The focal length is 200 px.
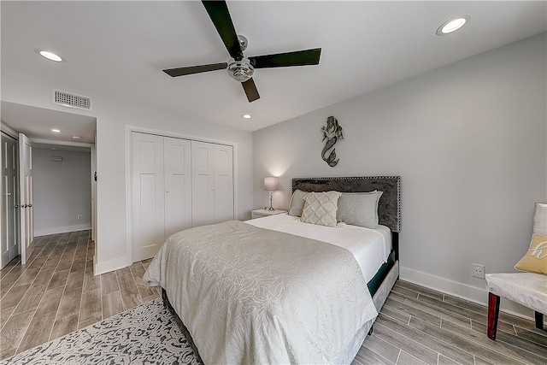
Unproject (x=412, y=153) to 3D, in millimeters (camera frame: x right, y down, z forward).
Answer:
(1647, -345, 2375)

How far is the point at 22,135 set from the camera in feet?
9.64

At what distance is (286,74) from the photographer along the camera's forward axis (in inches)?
88.3

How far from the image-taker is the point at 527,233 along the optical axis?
5.74 ft

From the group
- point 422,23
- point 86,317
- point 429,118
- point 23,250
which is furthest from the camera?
point 23,250

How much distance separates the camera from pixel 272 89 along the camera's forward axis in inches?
102

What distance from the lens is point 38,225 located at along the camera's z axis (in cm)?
452

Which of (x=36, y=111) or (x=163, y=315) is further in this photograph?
(x=36, y=111)

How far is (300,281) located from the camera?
107 centimetres

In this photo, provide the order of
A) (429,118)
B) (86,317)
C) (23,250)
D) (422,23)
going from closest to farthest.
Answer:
(422,23), (86,317), (429,118), (23,250)

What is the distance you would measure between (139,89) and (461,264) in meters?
4.21

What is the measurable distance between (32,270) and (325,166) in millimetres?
4426

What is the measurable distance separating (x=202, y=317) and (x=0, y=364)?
150cm

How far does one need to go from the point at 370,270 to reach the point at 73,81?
147 inches

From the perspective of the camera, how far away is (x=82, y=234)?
468cm

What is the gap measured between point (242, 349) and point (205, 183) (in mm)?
3259

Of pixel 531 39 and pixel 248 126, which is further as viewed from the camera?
pixel 248 126

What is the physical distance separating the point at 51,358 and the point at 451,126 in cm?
396

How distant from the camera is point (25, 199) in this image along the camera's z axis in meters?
2.97

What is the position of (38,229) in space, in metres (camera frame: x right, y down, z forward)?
(-5.29, 1.06, 4.50)

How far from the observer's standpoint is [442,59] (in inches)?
79.2

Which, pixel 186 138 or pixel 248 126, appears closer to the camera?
pixel 186 138

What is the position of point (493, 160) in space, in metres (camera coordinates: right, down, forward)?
(2.08, -0.21, 1.89)
